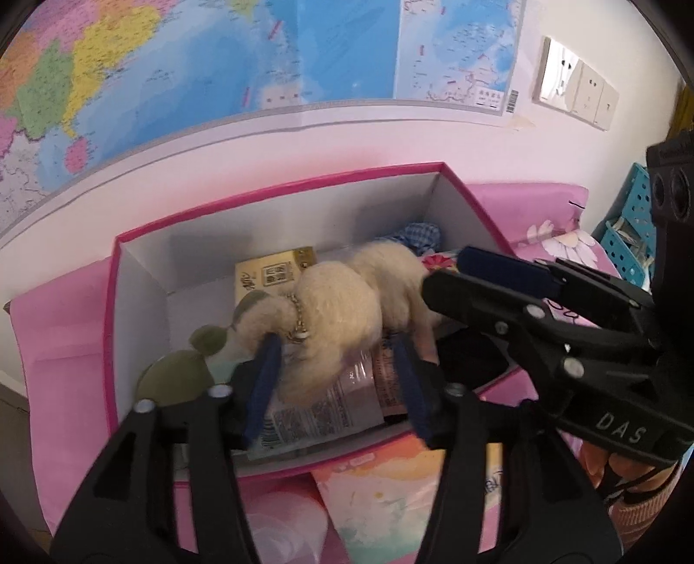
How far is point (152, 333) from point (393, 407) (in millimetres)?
193

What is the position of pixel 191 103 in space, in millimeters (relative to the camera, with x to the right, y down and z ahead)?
(-103, -121, 140)

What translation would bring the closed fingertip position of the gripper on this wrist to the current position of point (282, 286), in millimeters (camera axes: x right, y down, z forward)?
(-41, -25, 73)

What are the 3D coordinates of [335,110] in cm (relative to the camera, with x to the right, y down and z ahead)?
(-0.1, -12.5, 18.0)

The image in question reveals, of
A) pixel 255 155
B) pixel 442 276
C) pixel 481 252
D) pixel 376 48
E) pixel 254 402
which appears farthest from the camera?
pixel 255 155

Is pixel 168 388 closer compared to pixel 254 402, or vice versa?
pixel 254 402

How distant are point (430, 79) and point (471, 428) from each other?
235 mm

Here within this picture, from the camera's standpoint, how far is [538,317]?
2.43 inches

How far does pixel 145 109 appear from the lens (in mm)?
128

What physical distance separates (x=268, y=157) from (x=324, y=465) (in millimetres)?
213

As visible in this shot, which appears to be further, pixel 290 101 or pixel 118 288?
pixel 290 101

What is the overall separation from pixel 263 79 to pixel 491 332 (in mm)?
198

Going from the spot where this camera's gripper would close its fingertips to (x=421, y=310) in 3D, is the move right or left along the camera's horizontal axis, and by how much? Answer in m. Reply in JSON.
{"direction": "right", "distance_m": 0.040}

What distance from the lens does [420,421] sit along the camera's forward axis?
6.7 cm

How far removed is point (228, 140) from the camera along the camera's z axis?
176 millimetres

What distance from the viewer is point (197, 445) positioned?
0.050 m

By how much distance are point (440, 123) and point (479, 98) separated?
0.171ft

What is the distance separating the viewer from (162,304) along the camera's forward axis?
0.211 meters

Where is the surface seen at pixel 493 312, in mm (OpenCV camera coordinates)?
(54, 14, 80)

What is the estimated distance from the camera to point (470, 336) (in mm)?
172

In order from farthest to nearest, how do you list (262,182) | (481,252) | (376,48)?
(262,182), (376,48), (481,252)

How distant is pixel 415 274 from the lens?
0.121m

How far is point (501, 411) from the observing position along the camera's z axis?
0.062 meters

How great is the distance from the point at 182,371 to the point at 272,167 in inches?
6.69

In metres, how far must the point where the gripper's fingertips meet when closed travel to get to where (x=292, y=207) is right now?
0.114

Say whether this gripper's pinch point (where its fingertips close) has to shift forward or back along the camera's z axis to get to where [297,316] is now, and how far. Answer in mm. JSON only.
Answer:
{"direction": "back", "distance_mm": 25}

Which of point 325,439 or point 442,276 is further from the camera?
point 325,439
